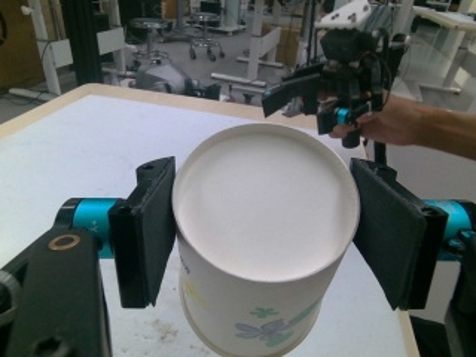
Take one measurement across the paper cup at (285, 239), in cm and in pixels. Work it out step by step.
Physical size ≈ 4.4 cm
Edges: (179, 239), (350, 239)
Size in pixels = 350 − 179 = 171 px
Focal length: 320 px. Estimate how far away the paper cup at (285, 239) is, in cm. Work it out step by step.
Depth = focal length × physical size ÷ size in pixels = 320 × 4.4 ÷ 171 = 8.2 cm
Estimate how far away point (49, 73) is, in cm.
201.2
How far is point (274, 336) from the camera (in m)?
0.096
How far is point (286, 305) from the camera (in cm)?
8.3
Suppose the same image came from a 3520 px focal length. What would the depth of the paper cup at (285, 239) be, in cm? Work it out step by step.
Depth = focal length × physical size ÷ size in pixels = 3520 × 4.4 ÷ 171 = 90.6 cm
